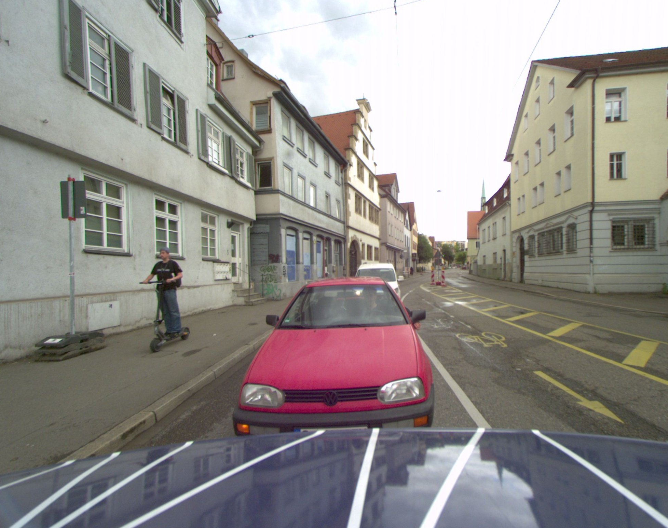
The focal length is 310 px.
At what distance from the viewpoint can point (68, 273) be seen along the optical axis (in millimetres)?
6592

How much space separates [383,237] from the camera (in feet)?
122

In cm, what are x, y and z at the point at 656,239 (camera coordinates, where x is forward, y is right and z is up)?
(1308, 1570, 122)

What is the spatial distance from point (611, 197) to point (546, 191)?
17.4ft

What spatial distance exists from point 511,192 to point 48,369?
95.6 feet

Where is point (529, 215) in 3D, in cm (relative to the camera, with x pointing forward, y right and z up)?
(2137, 1456, 360)

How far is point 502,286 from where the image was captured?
21586 millimetres

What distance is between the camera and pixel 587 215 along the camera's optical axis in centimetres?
1403

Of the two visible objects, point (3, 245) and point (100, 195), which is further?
point (100, 195)

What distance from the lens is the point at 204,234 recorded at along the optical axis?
1141cm

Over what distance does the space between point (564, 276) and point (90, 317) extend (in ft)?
67.1

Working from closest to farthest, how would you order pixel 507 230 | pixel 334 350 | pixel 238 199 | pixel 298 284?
pixel 334 350 → pixel 238 199 → pixel 298 284 → pixel 507 230

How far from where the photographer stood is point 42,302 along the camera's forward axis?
6118mm

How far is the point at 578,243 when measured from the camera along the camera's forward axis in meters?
14.9

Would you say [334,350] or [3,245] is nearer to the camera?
[334,350]

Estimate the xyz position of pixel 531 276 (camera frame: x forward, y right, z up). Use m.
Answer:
(21.00, 14.60, -0.91)

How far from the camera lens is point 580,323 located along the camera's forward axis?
7.83 m

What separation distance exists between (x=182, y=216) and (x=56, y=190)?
141 inches

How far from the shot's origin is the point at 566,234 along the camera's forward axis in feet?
52.9

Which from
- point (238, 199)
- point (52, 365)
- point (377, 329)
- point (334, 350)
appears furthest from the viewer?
point (238, 199)

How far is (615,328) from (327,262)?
1626cm

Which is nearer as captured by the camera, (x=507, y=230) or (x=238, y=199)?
(x=238, y=199)

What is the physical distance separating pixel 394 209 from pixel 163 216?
34744 mm
